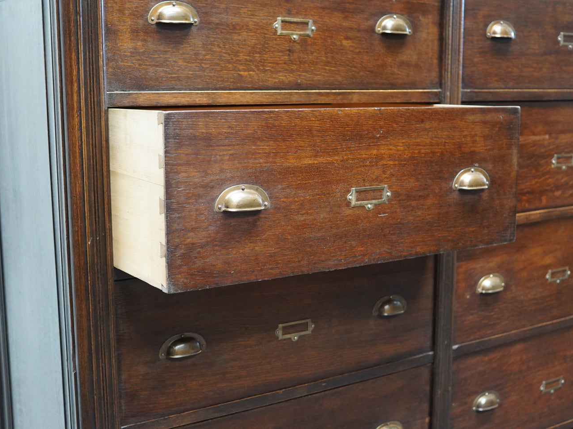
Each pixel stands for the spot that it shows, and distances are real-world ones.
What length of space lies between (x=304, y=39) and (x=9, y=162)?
1.63 ft

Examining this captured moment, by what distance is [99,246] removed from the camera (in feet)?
2.93

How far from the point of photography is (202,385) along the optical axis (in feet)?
3.26

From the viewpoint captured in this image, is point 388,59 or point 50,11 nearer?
point 50,11

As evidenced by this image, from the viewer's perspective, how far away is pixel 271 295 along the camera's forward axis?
1.03 metres

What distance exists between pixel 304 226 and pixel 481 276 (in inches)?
22.5

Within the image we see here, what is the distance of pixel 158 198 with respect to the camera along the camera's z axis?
2.45ft

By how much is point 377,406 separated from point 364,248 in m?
0.41

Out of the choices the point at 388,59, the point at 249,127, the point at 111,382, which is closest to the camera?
the point at 249,127

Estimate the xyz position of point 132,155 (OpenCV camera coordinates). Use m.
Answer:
(-0.19, -0.07, 0.82)

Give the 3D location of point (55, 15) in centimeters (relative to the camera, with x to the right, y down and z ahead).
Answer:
(-28, -24, 82)

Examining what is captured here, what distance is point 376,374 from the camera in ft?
3.79

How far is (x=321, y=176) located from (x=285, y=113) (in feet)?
0.30

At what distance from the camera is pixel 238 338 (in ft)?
3.32

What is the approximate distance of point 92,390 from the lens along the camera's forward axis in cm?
91

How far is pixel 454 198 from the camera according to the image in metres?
0.95

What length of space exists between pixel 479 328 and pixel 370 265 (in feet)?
0.99

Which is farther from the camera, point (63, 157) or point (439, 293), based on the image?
point (439, 293)

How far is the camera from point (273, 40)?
97cm

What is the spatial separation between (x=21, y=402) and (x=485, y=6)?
105cm

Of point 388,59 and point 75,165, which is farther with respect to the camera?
point 388,59

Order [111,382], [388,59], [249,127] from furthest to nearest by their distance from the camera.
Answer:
[388,59], [111,382], [249,127]

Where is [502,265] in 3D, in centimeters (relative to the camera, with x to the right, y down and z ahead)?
(42, 10, 129)
